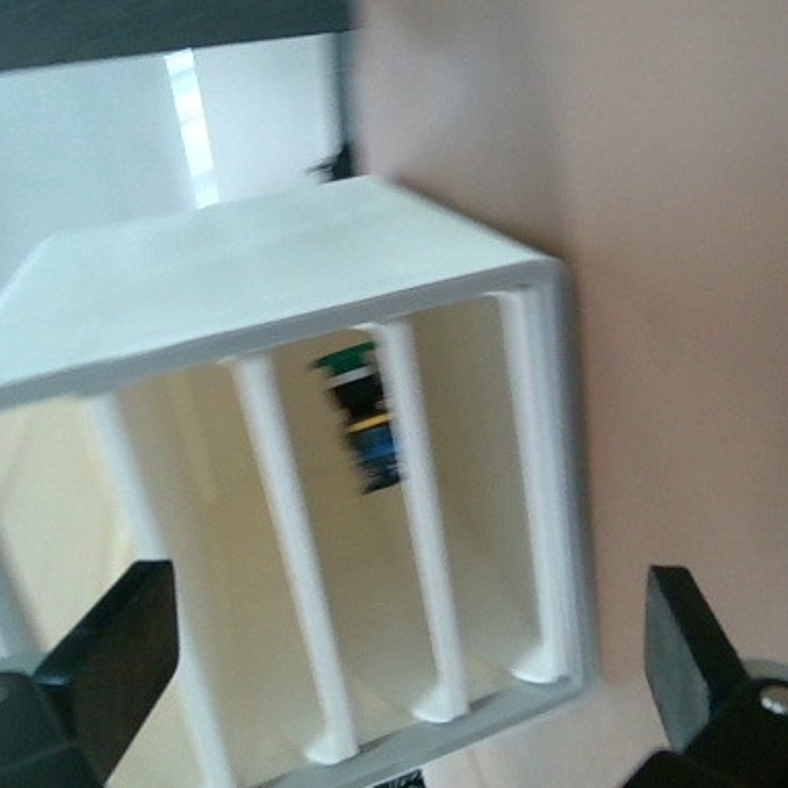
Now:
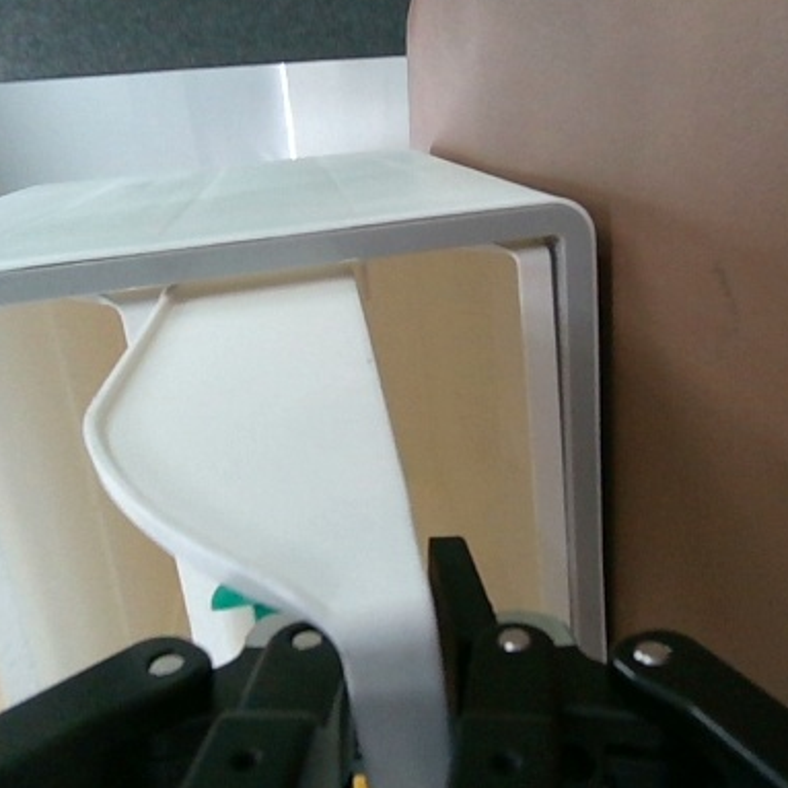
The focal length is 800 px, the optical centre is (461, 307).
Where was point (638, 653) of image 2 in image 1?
on the gripper
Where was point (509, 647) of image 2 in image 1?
on the gripper
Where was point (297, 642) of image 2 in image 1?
on the gripper
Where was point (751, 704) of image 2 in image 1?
on the gripper
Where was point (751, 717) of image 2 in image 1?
on the gripper
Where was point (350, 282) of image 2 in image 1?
[397, 329]
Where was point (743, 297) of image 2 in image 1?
[669, 329]
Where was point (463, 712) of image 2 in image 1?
on the gripper
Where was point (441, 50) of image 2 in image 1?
[396, 99]
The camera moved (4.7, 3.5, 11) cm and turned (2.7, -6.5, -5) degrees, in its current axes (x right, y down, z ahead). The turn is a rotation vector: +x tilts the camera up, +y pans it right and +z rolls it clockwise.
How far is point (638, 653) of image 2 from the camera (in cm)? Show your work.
Match in image 1: it moves with the camera, so can't triangulate
Estimated depth ≈ 11.1 cm
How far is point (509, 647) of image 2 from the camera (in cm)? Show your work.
Match in image 1: it moves with the camera, so can't triangulate
Estimated depth ≈ 11.7 cm
